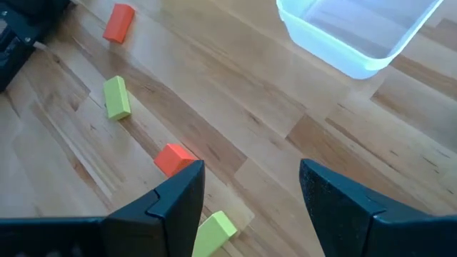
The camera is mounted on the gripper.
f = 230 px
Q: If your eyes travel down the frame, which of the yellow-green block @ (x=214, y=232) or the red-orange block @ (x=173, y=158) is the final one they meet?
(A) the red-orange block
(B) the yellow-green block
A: (B)
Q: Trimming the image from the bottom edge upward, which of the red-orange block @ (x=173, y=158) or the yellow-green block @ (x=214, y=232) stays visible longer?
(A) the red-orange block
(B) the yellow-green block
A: (A)
